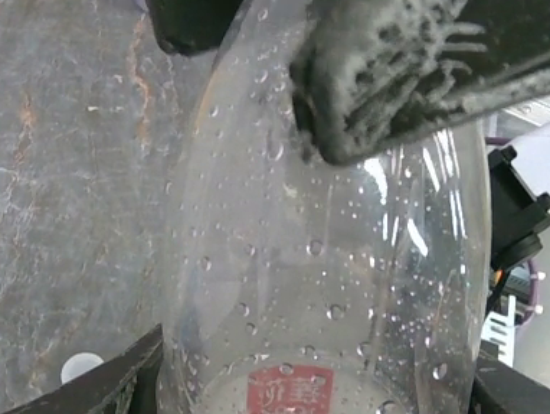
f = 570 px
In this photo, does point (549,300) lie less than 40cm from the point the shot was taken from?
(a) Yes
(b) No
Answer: (b) No
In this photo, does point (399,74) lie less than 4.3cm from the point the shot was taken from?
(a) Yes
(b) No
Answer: (b) No
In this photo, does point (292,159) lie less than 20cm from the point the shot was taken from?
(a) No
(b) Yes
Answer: (b) Yes
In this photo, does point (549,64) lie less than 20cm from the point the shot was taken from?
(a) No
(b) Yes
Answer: (b) Yes
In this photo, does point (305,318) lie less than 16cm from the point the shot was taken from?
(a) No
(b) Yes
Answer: (b) Yes
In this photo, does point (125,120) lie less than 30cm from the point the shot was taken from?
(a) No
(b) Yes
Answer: (a) No
